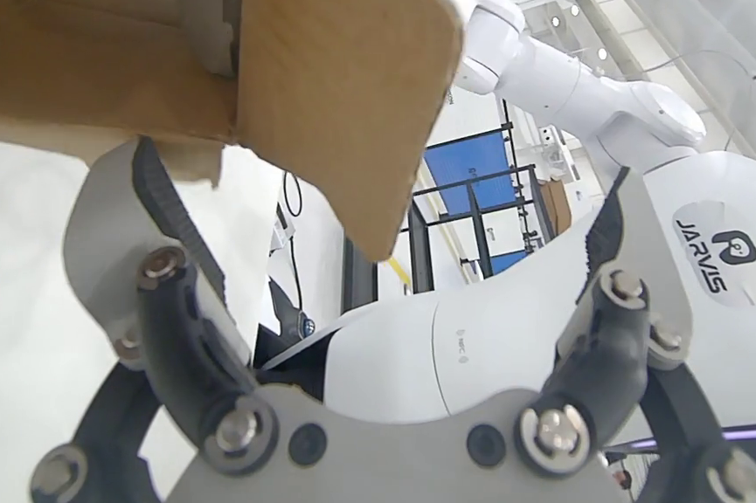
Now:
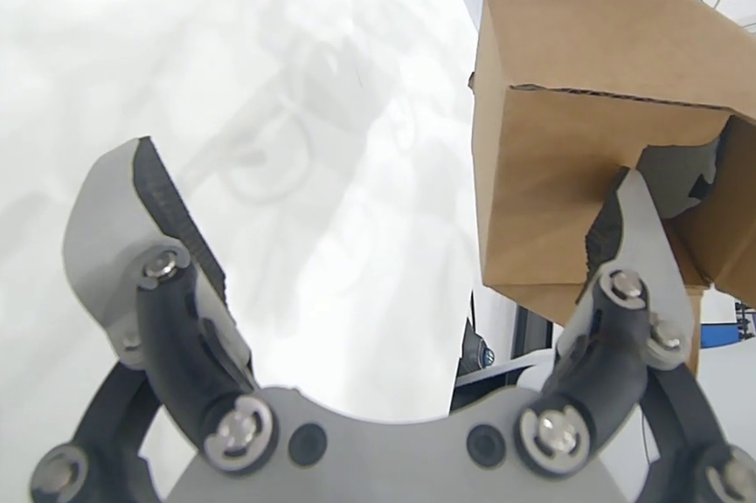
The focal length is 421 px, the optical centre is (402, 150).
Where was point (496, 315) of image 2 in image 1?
[323, 283]
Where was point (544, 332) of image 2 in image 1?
[370, 289]
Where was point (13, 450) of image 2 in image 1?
out of view
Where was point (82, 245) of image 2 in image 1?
on the gripper
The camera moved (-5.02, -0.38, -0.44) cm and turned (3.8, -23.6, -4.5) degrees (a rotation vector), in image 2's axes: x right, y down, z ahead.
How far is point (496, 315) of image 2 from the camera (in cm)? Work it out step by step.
Match in image 1: (323, 283)
Lens distortion: small
Without the rotation = (323, 283) rotated by (-3.8, 23.6, 4.5) degrees = (487, 315)
Parallax in x = 487 − 496 = -9 px, too small to triangulate
Depth ≈ 193.1 cm
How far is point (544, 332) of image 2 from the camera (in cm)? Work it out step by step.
Match in image 1: (370, 289)
Lens distortion: small
Without the rotation = (370, 289) rotated by (-3.8, 23.6, 4.5) degrees = (537, 333)
Parallax in x = 537 − 544 = -7 px, too small to triangulate
Depth ≈ 206.6 cm
